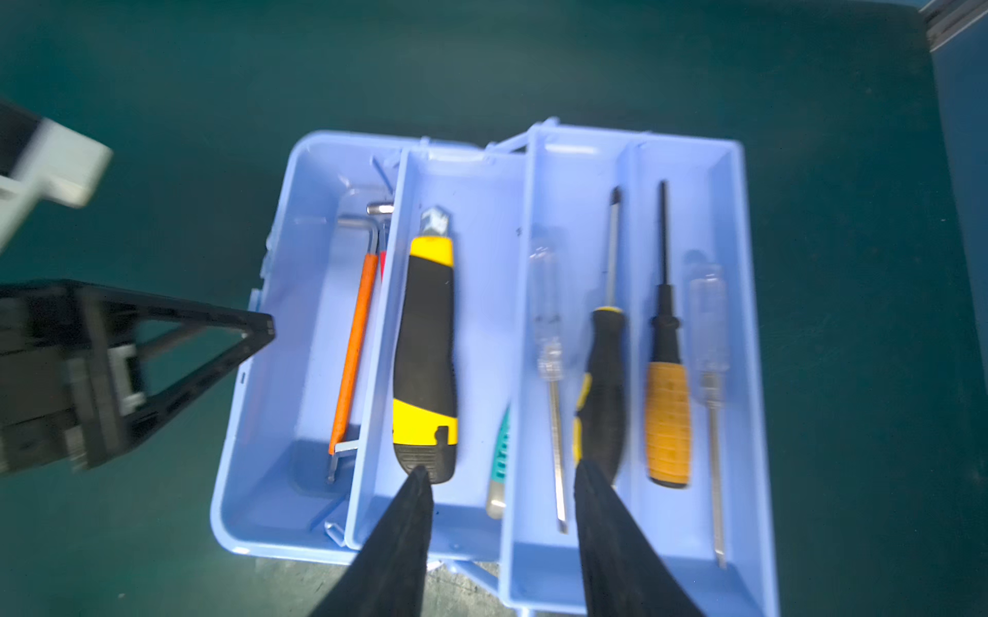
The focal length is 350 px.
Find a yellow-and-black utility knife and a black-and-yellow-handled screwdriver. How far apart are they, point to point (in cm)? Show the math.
Yellow-and-black utility knife: at (427, 347), depth ≈ 21.5 cm
Black-and-yellow-handled screwdriver: at (606, 384), depth ≈ 17.4 cm
Offset across the image ≈ 9.8 cm
Depth offset = 21.5 - 17.4 = 4.1 cm
Straight-line distance = sqrt(offset across the image^2 + depth offset^2) = sqrt(9.8^2 + 4.1^2) = 10.6 cm
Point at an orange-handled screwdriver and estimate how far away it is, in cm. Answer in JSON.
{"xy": [667, 417], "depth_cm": 17.4}
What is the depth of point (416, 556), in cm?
7.8
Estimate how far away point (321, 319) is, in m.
0.309
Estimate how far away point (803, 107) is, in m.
0.360
